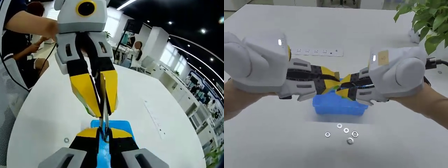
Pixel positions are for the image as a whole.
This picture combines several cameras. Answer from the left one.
Along the viewing direction, how far away is the tweezers at (105,112)?
approx. 9 centimeters
Along the viewing direction, how far away is the point at (118,127)?
approx. 26 centimeters
Along the viewing direction, how far away is the point at (147,45)?
approx. 386 centimeters
Along the viewing direction, how far away is the point at (173,40)?
approx. 379 centimeters
